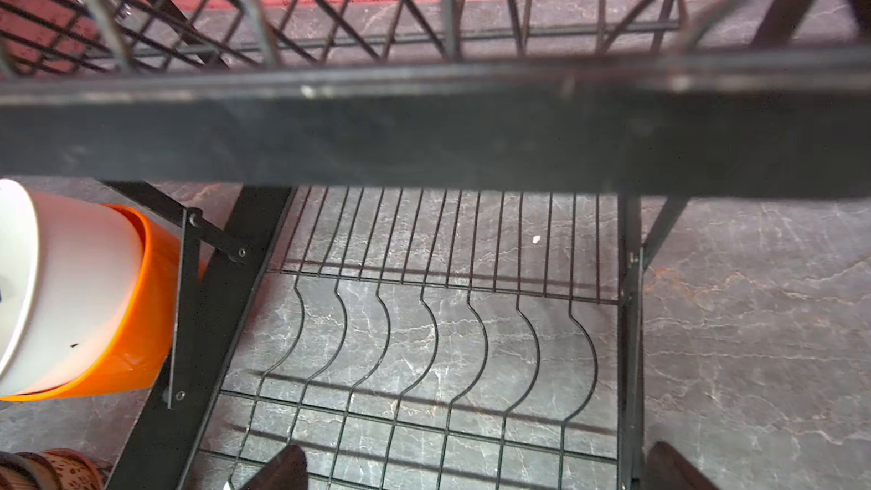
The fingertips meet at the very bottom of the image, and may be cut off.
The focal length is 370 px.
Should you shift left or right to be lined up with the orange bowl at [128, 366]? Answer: Left
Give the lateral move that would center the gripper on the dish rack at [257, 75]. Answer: Left by 2.5 cm
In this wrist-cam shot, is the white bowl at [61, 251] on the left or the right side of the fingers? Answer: Left
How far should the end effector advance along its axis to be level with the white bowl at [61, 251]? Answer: 11.2 cm
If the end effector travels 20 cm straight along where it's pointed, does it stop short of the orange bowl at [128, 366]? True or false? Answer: False
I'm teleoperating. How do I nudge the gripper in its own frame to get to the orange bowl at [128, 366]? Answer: Left by 21.5 cm, down by 7.3 cm, forward by 11.5 cm
